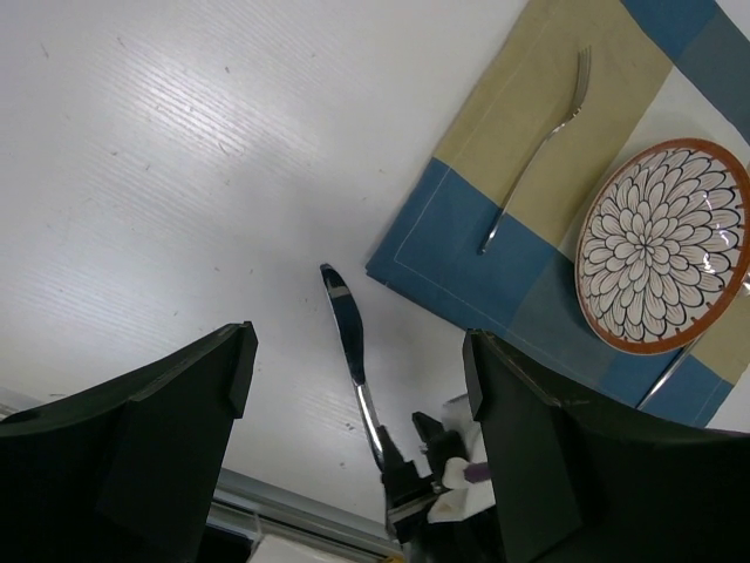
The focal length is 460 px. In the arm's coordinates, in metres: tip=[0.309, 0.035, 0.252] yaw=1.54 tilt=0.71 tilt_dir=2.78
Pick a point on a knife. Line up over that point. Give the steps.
Knife: at (343, 324)
Going straight down, the gripper lands at: (291, 243)
Gap right in the picture ≈ 0.043 m
Gap up in the picture ≈ -0.073 m
Picture right, in the arm's axes = (cos(yaw), sin(yaw)) = (cos(1.54), sin(1.54)) = (0.031, 1.000)
Picture up, in the arm's axes = (-sin(yaw), cos(yaw)) = (-1.000, 0.031)
Move = gap right · picture right + gap up · picture up = 0.043 · (0.031, 1.000) + (-0.073) · (-1.000, 0.031) = (0.074, 0.041) m
New position = tip + move = (0.309, 0.035) + (0.074, 0.041) = (0.383, 0.076) m
Distance to move = √(0.074² + 0.041²) = 0.085 m
Lined up already (within 0.02 m)? 0.085 ≥ 0.02, so no
